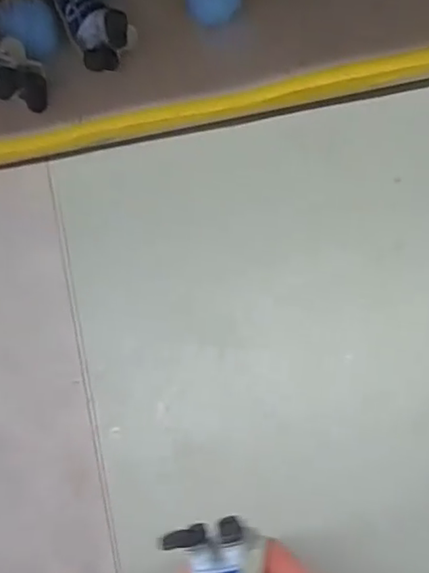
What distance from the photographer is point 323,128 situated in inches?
11.56

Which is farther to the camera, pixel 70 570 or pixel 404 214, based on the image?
pixel 404 214

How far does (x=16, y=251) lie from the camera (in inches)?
11.96

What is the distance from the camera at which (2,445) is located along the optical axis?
0.274 metres

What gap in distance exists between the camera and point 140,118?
0.961 ft

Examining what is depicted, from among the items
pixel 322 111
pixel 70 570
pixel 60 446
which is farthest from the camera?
pixel 322 111

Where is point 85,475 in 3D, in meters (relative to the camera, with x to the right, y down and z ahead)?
(-0.061, 0.094, 0.258)

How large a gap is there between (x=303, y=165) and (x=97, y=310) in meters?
0.130

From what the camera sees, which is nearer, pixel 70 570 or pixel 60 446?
pixel 70 570

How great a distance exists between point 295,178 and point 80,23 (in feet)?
0.389

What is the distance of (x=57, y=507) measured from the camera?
255 millimetres

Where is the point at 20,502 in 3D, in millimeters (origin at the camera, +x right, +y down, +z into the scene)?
(-92, 107, 262)

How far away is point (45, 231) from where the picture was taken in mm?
303

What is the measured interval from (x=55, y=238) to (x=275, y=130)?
0.413 feet

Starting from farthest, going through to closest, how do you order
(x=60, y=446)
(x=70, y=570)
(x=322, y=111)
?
(x=322, y=111)
(x=60, y=446)
(x=70, y=570)

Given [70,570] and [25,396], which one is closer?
[70,570]

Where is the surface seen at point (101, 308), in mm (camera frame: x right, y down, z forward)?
(-54, 15, 285)

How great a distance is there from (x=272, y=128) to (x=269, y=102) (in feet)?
0.040

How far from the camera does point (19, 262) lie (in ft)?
0.989

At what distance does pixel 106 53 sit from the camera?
29.4cm

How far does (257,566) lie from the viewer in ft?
0.547

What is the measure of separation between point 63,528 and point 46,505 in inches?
0.57

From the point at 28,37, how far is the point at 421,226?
0.692ft
